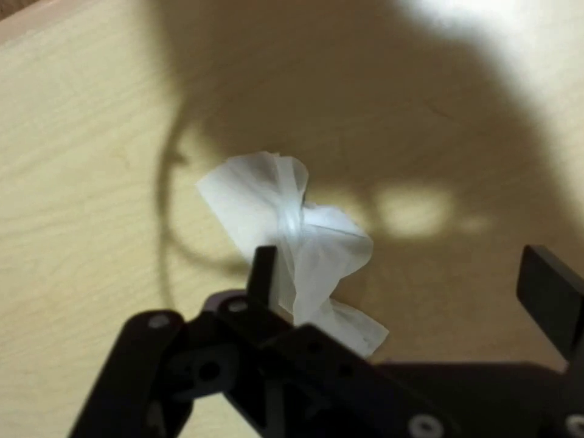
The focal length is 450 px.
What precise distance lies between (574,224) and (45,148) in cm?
36.3

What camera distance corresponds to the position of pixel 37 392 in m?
0.375

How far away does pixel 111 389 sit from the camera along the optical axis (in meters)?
0.088

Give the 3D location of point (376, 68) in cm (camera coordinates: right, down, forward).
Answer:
(5.2, -9.4, 27.5)

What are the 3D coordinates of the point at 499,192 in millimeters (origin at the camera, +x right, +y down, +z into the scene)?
(129, -16, 270)

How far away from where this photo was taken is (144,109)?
31.4 centimetres

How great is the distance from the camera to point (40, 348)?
367mm

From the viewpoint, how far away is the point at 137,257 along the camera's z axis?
33.4 centimetres

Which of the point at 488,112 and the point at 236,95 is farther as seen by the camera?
the point at 236,95

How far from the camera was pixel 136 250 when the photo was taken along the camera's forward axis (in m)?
0.334

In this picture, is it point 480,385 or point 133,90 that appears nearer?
point 480,385

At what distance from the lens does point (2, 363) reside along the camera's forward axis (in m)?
0.379

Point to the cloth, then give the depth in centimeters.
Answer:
(325, 255), 30.1 centimeters

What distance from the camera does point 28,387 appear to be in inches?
14.82

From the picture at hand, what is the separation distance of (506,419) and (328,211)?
221 millimetres

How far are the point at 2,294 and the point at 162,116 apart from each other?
0.198 metres

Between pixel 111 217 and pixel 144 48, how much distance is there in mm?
121

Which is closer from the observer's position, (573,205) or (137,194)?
(573,205)
